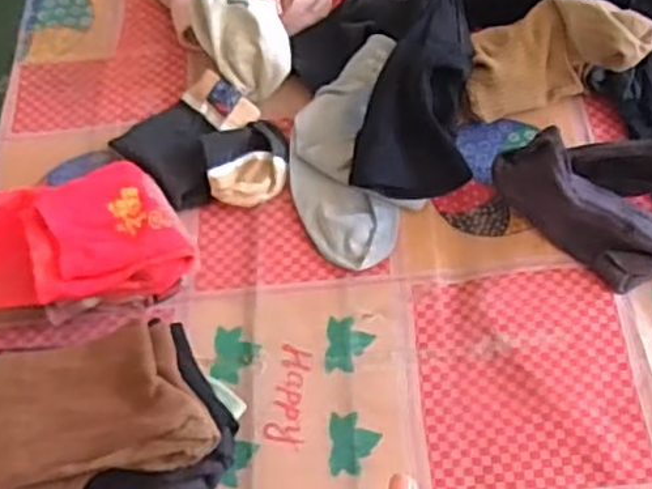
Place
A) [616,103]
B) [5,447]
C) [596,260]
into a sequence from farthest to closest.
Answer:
[616,103]
[596,260]
[5,447]

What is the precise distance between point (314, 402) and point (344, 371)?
0.095 ft

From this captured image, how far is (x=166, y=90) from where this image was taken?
2.301 feet

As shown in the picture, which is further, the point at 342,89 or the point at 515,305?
the point at 342,89

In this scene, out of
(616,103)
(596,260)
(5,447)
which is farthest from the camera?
(616,103)

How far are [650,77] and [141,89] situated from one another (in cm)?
43.2

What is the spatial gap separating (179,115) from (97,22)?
0.154 meters

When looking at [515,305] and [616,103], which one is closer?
[515,305]

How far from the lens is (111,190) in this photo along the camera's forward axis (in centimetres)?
60.0

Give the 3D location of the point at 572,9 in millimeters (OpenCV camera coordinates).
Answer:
(196, -186, 606)

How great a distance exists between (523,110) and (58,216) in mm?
369

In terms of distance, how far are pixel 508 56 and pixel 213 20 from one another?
0.799ft

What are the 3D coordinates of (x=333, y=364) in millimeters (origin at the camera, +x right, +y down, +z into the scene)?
(7, 83, 576)

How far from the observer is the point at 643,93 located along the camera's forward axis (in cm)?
62.6

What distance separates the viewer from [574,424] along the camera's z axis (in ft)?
1.752

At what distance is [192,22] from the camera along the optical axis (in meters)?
0.683

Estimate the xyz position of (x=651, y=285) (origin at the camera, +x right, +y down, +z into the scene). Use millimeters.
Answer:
(239, 30, 574)

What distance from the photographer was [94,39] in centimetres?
74.1

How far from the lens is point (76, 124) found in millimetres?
694

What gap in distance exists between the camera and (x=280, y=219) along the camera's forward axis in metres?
0.633

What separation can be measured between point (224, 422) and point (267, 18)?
324mm

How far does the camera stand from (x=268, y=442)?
0.554 m

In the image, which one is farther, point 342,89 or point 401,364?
point 342,89
